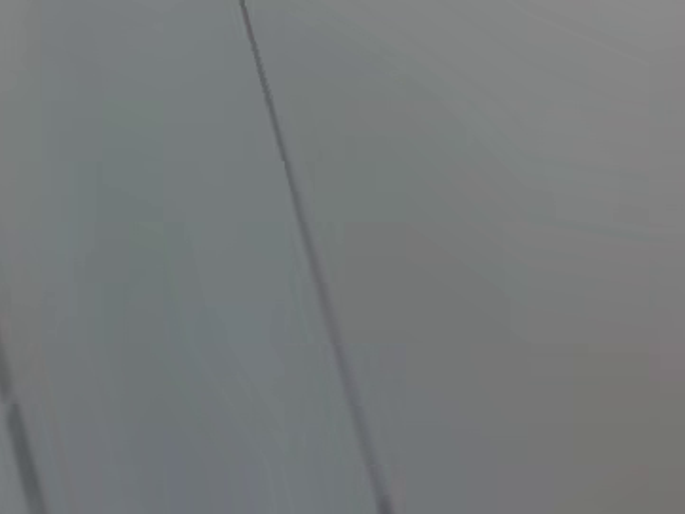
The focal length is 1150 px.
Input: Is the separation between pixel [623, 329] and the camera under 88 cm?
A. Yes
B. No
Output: A.
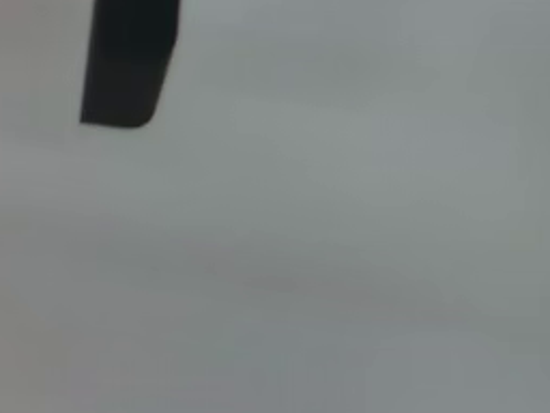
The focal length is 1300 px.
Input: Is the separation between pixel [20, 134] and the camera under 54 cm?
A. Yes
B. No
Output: A.
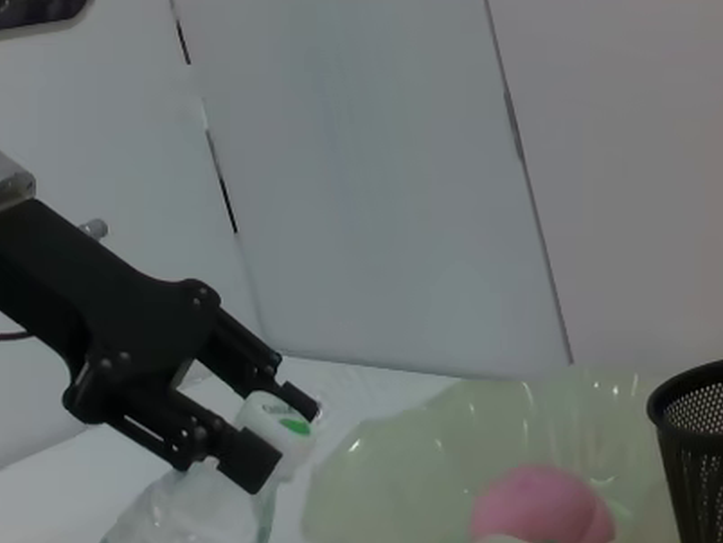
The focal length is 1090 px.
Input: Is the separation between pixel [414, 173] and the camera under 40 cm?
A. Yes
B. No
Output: B.
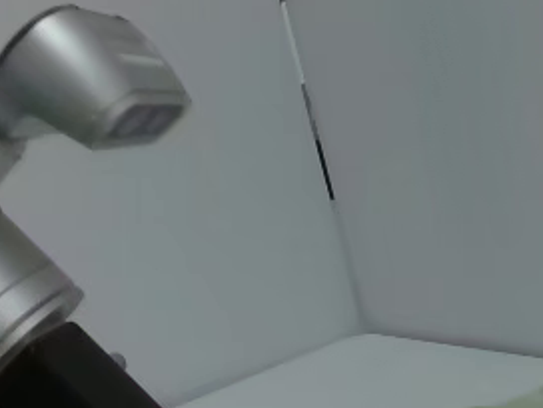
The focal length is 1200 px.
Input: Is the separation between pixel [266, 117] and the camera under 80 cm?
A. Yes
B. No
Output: B.
